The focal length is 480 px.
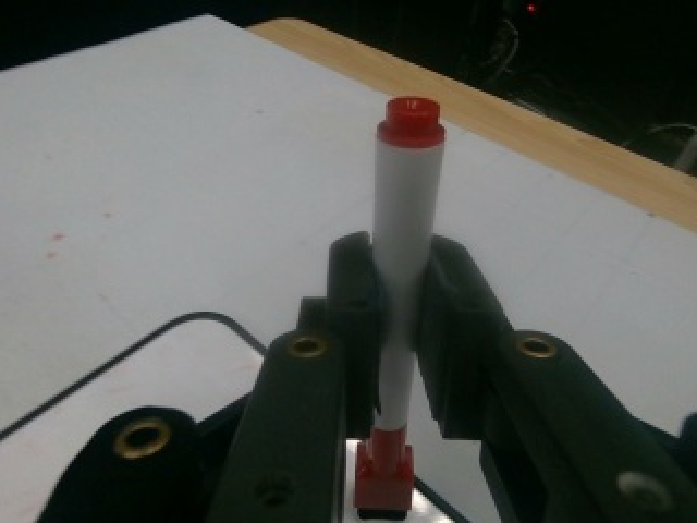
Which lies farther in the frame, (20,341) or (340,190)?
(340,190)

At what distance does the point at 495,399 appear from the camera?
74mm

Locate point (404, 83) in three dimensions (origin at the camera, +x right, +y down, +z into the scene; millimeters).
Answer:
(46, -148, 392)

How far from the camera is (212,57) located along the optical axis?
365 millimetres

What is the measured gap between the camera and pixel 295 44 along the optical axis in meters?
0.433

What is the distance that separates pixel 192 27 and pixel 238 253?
0.280m

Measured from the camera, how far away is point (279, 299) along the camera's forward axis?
0.201 meters

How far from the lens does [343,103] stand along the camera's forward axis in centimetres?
32.7

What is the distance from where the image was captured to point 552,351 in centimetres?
7.0

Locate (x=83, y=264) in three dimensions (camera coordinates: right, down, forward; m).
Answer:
(-0.117, 0.001, 0.209)

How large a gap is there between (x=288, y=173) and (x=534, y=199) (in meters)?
0.138

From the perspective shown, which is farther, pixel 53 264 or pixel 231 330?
pixel 53 264

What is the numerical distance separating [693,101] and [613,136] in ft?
0.785

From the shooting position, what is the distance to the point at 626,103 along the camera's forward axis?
1443 millimetres

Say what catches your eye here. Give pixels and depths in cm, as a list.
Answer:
- white marker (406, 229): 8.4 cm

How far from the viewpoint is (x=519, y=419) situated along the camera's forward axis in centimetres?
6.3

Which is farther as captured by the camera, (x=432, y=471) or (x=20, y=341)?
(x=20, y=341)
